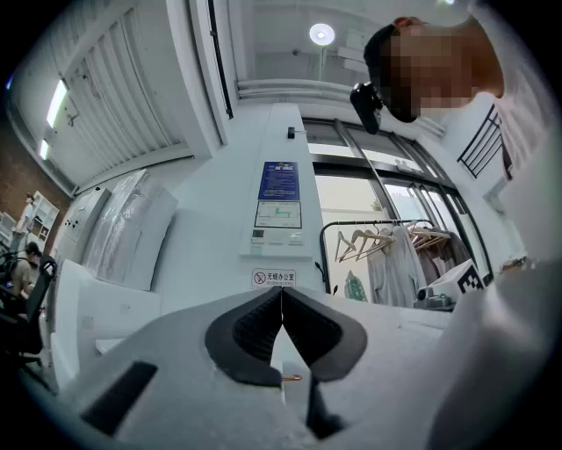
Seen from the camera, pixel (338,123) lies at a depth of 2.398 m.
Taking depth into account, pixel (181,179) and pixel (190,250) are 0.816 m apart.
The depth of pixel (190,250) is 0.775 m.
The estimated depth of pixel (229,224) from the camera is 0.872 m.
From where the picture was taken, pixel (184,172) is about 1.178 m away.
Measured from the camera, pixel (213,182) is 1.081 m away.
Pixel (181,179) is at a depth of 1.124 m.
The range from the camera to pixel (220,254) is 0.770 m.
